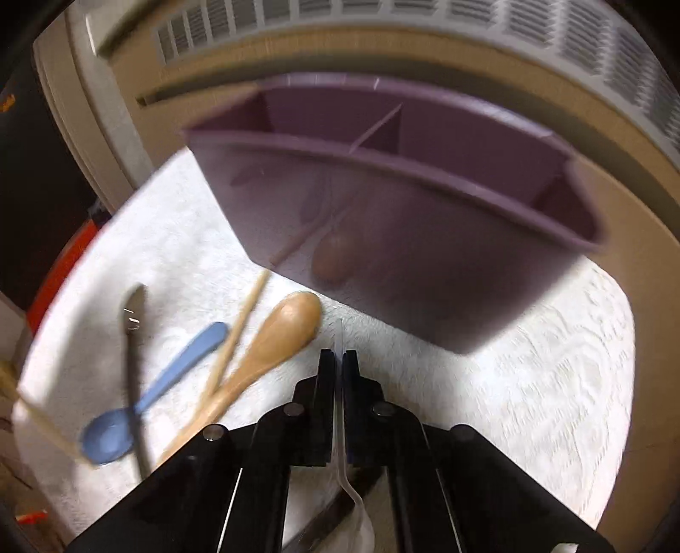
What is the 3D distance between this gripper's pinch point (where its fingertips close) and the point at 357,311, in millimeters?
37

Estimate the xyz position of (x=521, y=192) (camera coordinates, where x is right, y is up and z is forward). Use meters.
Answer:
(0.095, 0.050, 0.105)

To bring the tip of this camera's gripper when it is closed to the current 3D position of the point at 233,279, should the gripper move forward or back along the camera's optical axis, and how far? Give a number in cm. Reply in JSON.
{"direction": "forward", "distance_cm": 4.7}

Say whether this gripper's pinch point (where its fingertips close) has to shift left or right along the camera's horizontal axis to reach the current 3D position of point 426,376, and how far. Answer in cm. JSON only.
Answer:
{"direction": "right", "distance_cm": 4.8}

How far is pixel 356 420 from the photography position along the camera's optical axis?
7.6cm

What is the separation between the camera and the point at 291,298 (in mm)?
152

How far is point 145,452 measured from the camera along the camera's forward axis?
11.1cm

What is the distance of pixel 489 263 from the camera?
7.1 centimetres

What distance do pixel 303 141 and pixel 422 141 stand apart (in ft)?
0.250

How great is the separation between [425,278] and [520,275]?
37 mm

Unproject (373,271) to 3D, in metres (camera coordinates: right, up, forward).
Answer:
(0.015, 0.007, 0.110)

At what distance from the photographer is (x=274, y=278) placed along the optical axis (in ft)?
0.569

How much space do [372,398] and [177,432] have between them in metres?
0.127

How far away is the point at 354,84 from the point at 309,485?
0.701 feet

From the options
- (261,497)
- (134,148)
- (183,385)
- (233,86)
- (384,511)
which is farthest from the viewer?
(134,148)

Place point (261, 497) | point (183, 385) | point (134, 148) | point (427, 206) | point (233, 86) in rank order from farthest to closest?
point (134, 148)
point (233, 86)
point (183, 385)
point (427, 206)
point (261, 497)

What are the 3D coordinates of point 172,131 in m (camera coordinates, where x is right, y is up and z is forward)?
(-0.268, 0.254, 0.302)

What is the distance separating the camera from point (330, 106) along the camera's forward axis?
124mm

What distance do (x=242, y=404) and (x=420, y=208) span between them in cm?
13.3

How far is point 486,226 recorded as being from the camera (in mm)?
61

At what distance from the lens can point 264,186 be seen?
96 mm

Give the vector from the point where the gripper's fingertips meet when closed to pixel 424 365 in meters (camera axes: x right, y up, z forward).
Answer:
(0.047, -0.007, 0.008)

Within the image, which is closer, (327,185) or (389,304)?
(327,185)

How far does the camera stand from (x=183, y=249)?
19.7 cm

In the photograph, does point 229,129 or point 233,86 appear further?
point 233,86

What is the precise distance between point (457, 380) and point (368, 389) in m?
0.070

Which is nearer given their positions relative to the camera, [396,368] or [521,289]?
[521,289]
